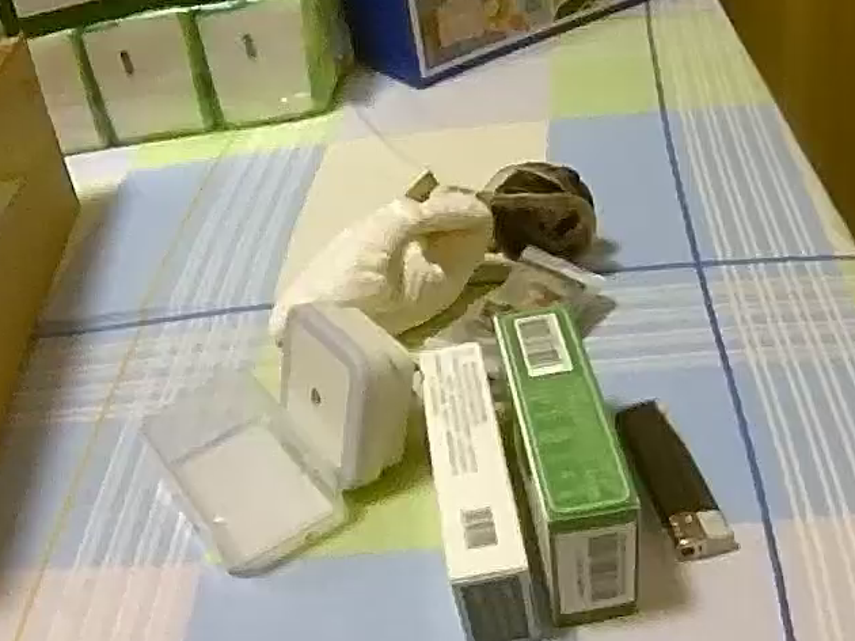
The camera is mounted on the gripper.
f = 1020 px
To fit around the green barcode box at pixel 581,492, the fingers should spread 3.3 centimeters.
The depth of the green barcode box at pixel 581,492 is 32.6 centimeters.
